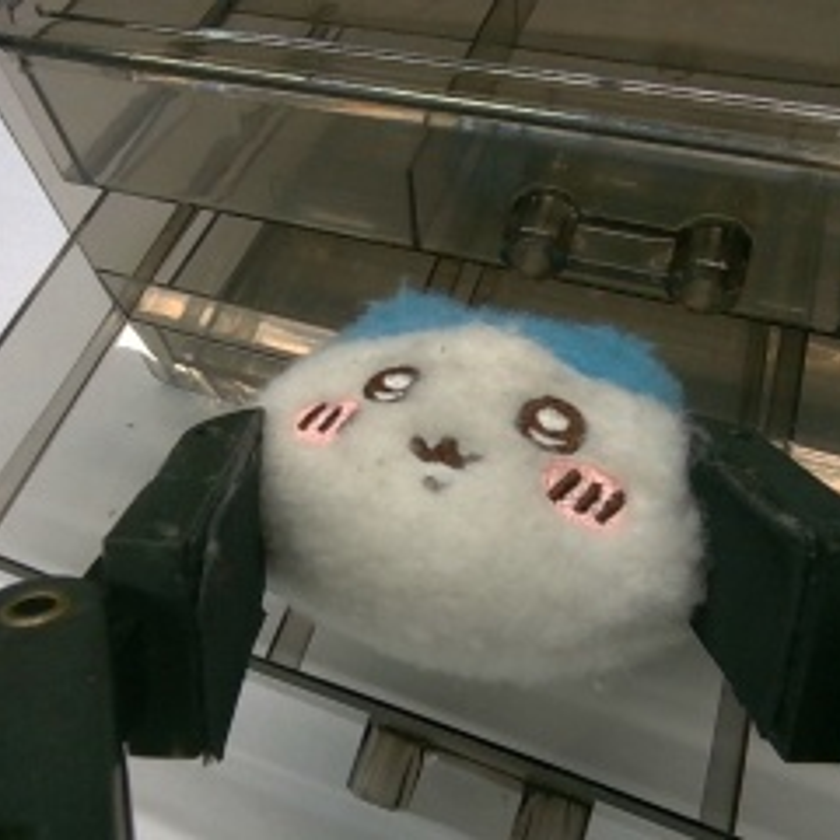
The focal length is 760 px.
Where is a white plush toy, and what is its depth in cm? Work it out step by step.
Pixel: (477, 498)
Edge pixels: (264, 488), (687, 488)
Span in pixels = 687 - 264 = 423 px
Real span ≈ 4.9 cm
Depth = focal length * real span / span in pixels = 760 * 4.9 / 423 = 8.8 cm
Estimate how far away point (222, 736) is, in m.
0.07
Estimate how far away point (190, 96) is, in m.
0.12
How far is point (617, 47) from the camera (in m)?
0.16
